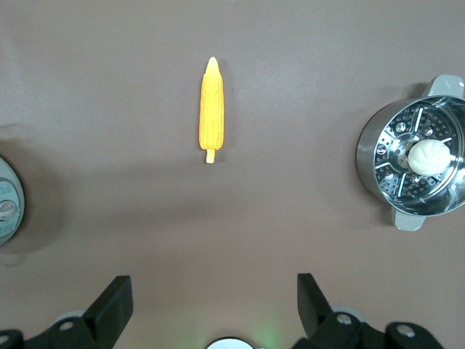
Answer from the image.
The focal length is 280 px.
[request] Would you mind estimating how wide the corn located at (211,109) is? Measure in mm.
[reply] around 49 mm
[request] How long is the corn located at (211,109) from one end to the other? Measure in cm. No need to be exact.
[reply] around 21 cm
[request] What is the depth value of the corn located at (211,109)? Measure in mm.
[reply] around 546 mm
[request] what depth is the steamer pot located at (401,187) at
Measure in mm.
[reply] around 613 mm
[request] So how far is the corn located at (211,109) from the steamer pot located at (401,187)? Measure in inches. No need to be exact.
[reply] around 17 in
